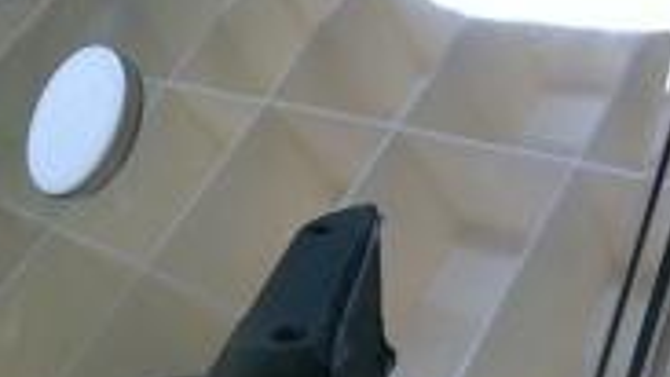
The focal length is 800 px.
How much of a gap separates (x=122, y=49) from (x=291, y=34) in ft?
0.217

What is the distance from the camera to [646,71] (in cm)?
19.5

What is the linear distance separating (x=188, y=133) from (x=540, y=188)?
15.1 cm

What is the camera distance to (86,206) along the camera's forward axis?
0.949ft

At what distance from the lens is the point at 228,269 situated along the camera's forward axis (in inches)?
10.09

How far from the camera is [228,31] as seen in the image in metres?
0.315

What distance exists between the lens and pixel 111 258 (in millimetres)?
258

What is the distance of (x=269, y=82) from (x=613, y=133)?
16.2cm

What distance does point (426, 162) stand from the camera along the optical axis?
225 millimetres

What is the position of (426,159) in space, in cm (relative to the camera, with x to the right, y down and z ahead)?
(2.6, -0.8, 22.2)

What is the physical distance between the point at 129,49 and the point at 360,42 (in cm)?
10.6

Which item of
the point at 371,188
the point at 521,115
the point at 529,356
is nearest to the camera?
the point at 529,356

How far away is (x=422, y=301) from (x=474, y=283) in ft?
0.055

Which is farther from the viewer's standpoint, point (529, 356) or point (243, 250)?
point (243, 250)

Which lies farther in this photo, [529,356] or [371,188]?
[371,188]

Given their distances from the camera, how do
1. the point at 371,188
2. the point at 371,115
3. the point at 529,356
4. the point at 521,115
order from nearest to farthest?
1. the point at 529,356
2. the point at 371,188
3. the point at 521,115
4. the point at 371,115

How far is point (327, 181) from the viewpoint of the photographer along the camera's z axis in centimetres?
27.5

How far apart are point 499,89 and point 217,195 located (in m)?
0.092

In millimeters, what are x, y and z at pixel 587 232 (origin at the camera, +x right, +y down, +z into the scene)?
(62, 11, 188)

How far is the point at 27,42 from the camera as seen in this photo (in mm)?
326

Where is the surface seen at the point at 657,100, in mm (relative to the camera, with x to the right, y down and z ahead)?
(85, -23, 200)

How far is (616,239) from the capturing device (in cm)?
19.3
